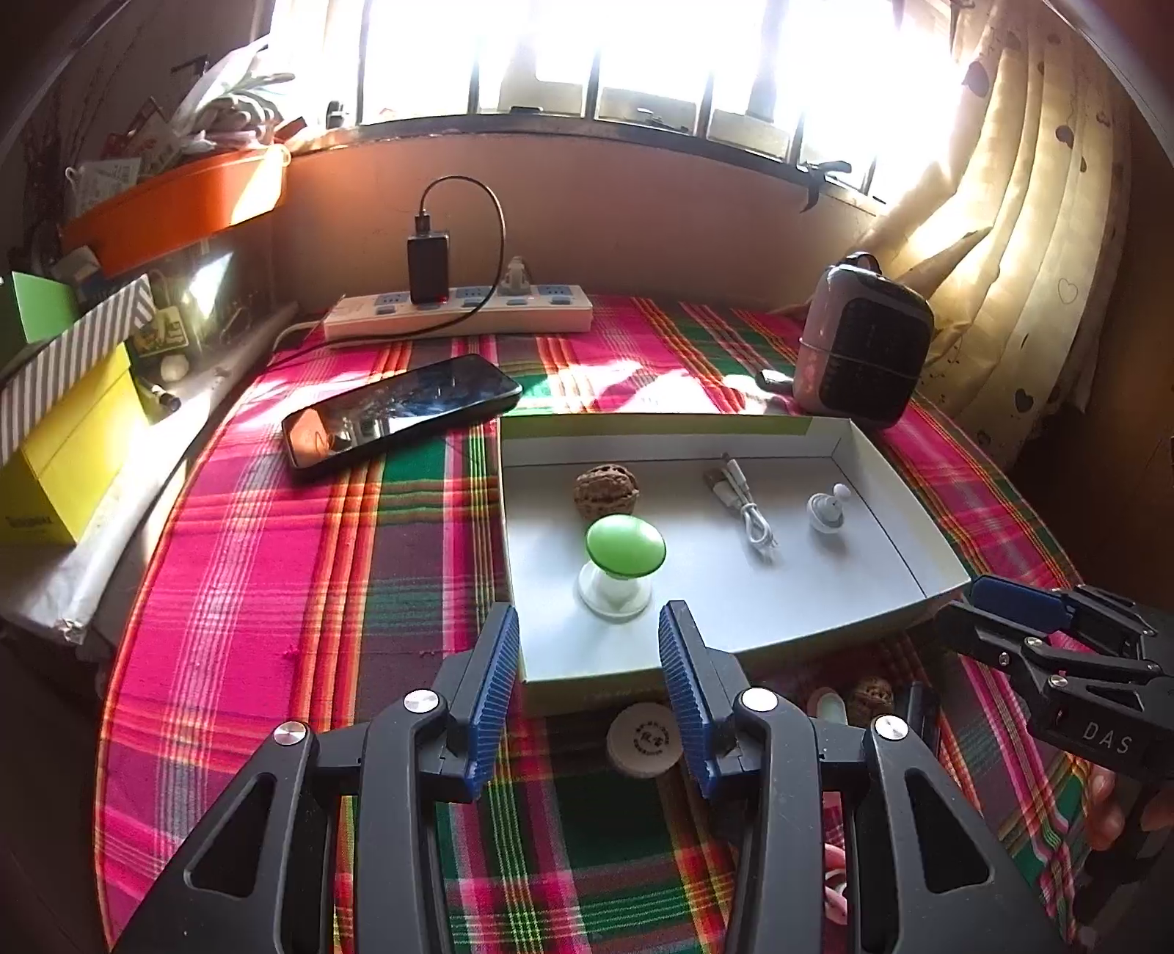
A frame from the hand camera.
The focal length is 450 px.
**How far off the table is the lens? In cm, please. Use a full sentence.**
The lens's height over the table is 16.9 cm.

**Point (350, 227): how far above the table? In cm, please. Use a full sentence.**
Point (350, 227) is 8.5 cm above the table.

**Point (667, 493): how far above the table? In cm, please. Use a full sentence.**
Measured up from the table, point (667, 493) is at 0.0 cm.

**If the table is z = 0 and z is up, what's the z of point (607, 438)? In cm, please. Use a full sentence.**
Point (607, 438) is 2.1 cm above the table.

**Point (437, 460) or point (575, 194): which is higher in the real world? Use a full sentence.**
The one that's higher is point (575, 194).

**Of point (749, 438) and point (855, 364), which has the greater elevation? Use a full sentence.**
The one that's higher is point (855, 364).

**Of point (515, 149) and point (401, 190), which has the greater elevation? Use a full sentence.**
Of point (515, 149) and point (401, 190), point (515, 149) is higher.

